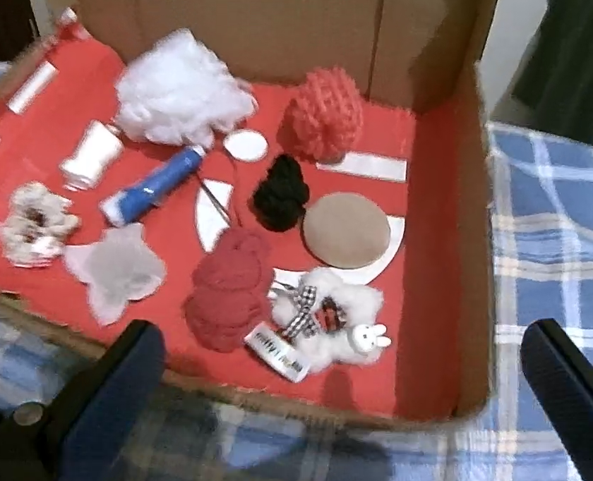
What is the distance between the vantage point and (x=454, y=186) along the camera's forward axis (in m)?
0.261

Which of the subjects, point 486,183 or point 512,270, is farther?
point 512,270

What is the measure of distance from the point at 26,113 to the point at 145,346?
300mm

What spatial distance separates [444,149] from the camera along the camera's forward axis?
0.292 metres

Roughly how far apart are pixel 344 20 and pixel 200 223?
18.2cm

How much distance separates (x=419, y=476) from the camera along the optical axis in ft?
0.618

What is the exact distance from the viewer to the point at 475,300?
0.606 feet

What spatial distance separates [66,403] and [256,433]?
14.5 centimetres

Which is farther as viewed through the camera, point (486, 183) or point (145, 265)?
point (145, 265)

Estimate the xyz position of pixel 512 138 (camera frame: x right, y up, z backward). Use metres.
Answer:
(0.183, 0.085, -0.327)

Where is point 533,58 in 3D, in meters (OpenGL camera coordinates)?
(0.702, 0.536, -1.069)

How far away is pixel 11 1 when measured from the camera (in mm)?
1160

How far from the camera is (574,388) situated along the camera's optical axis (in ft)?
0.240

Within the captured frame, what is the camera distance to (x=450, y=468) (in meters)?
0.188

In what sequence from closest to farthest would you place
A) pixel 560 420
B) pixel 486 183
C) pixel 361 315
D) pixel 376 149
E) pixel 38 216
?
1. pixel 560 420
2. pixel 486 183
3. pixel 361 315
4. pixel 38 216
5. pixel 376 149

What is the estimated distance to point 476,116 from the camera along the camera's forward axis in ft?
0.773

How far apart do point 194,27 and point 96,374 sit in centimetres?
31.9

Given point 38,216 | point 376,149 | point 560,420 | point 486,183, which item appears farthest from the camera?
point 376,149

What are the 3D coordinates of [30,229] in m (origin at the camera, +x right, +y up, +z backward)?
(-0.176, 0.003, -0.247)

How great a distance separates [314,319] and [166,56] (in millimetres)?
200

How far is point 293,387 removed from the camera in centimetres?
21.4

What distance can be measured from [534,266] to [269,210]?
177 millimetres

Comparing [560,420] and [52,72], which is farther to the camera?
[52,72]
